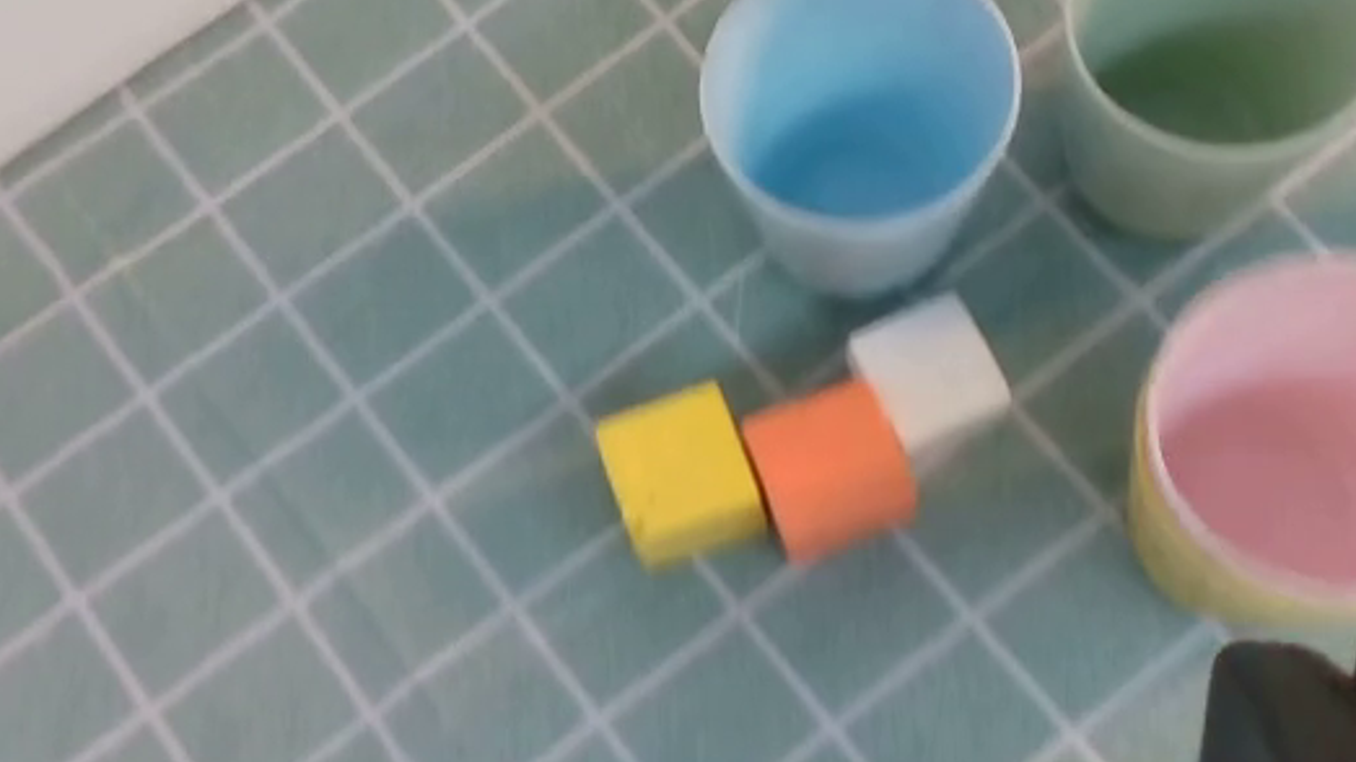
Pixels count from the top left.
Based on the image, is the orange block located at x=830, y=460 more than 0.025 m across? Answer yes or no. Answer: yes
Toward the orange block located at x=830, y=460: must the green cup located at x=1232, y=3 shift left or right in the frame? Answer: left
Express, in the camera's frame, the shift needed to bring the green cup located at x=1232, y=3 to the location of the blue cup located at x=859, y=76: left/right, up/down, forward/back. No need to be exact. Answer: 0.10 m to the left; 0.02 m down; 0.00 m forward
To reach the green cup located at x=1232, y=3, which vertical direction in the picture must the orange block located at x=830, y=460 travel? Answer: up
